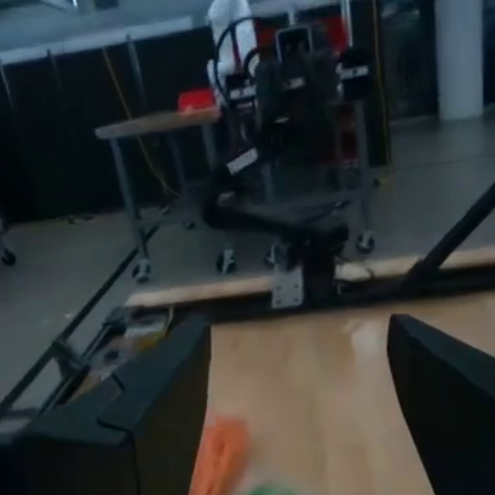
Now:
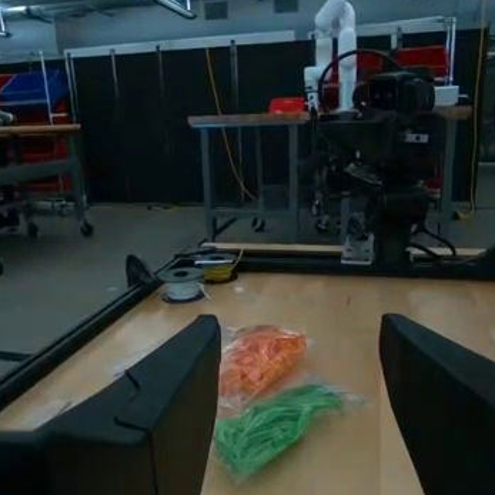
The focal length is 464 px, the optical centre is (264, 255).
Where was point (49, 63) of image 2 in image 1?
out of view
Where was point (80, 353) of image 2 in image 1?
hidden
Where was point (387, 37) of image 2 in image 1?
[284, 16]
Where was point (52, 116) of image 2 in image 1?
out of view
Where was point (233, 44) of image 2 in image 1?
[129, 40]
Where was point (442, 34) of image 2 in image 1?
[337, 7]
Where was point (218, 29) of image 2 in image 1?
[111, 20]
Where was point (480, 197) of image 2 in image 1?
[396, 158]
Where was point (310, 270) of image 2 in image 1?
[243, 316]
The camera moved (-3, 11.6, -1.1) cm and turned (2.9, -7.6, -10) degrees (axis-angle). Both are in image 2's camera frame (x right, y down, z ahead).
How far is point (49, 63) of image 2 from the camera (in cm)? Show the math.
In image 1: out of view, so can't triangulate
Depth: about 464.7 cm
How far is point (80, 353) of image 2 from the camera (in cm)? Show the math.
In image 1: hidden, so can't triangulate
Depth: about 53.4 cm
